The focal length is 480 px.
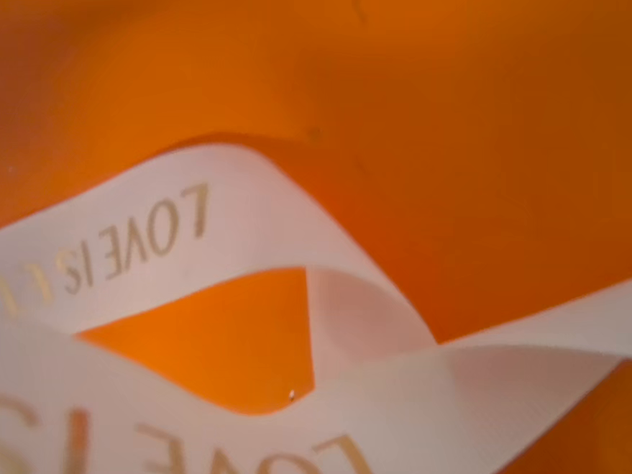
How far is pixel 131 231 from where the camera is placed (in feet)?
0.309

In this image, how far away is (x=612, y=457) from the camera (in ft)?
0.224

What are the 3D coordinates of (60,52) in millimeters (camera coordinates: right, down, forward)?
(-45, -31, 97)

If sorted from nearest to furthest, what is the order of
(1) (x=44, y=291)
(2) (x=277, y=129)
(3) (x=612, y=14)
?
(3) (x=612, y=14)
(2) (x=277, y=129)
(1) (x=44, y=291)

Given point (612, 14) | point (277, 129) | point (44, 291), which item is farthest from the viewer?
point (44, 291)

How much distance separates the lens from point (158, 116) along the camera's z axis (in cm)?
9.1

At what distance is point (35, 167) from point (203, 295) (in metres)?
0.043

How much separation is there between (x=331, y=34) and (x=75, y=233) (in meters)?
0.061

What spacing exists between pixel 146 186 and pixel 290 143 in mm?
29

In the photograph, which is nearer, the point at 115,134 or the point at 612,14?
the point at 612,14

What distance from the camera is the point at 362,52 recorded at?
0.076 m

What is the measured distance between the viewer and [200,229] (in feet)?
0.285

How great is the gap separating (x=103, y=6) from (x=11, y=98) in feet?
0.090

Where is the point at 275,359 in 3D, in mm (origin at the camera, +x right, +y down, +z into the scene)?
(-7, 21, 89)

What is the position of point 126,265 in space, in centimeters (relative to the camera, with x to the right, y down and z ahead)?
(-3.5, 0.5, 9.5)

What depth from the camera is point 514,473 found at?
0.240ft

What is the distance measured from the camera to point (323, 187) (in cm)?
8.1

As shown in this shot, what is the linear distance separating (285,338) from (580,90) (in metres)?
0.060

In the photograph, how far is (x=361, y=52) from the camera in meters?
0.076

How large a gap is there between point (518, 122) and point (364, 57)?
0.025 m

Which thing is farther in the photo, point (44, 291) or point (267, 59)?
point (44, 291)

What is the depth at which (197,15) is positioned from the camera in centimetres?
8.6
